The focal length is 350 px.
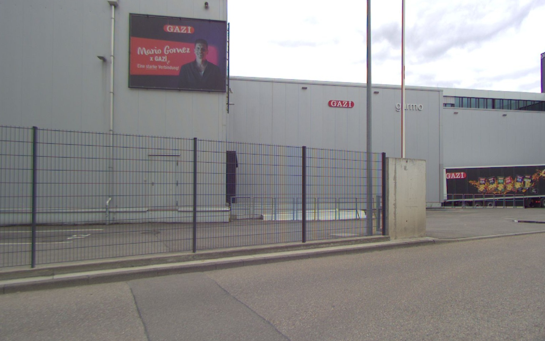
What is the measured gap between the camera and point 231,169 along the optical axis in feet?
74.1

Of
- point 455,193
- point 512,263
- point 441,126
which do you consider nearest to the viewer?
point 512,263

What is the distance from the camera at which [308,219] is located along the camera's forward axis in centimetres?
1503

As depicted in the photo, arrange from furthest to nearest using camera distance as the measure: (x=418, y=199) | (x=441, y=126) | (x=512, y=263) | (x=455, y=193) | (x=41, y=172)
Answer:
(x=441, y=126) > (x=455, y=193) > (x=41, y=172) > (x=418, y=199) > (x=512, y=263)

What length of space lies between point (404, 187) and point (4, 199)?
14.9m

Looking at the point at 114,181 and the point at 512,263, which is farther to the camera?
the point at 114,181

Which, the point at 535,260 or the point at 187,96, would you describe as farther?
the point at 187,96

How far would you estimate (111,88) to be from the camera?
14.8 m

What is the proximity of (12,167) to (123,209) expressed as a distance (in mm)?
4505

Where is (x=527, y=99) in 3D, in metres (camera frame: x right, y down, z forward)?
(41.74, -11.15, 56.59)

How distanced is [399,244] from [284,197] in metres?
18.7

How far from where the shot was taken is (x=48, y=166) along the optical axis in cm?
1432

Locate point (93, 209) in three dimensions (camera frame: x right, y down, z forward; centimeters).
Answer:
(-718, 151, 1430)

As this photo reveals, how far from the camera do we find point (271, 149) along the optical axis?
27097 mm

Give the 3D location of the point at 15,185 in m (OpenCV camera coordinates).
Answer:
(-10.13, 0.58, 14.10)

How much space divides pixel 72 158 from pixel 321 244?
1145 centimetres

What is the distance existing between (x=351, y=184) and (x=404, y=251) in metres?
20.6

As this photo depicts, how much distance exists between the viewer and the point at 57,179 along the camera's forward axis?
1428 cm

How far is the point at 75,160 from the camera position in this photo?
1444 centimetres

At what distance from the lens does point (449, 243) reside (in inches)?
342

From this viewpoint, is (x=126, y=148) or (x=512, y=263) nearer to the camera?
(x=512, y=263)

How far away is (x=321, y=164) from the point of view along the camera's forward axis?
90.4ft

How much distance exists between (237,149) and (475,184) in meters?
21.4
